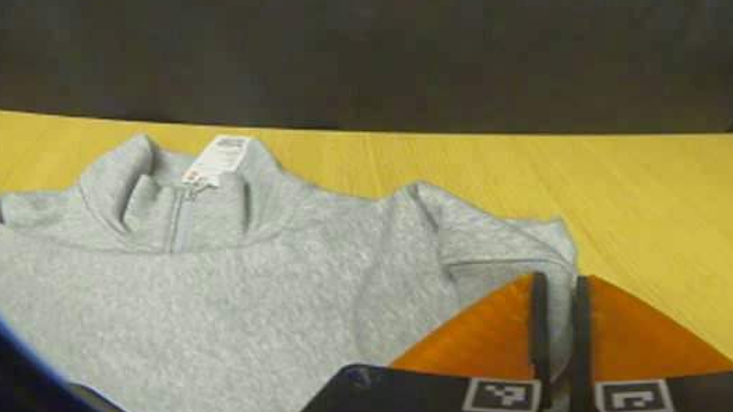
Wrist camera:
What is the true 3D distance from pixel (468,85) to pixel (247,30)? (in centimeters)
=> ~23.7cm
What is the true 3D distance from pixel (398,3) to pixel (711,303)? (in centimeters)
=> ~38.8cm
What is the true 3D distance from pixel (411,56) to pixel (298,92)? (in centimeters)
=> ~12.5cm
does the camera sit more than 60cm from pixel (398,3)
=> No
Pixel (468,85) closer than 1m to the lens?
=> Yes
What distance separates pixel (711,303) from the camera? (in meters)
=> ~0.247m
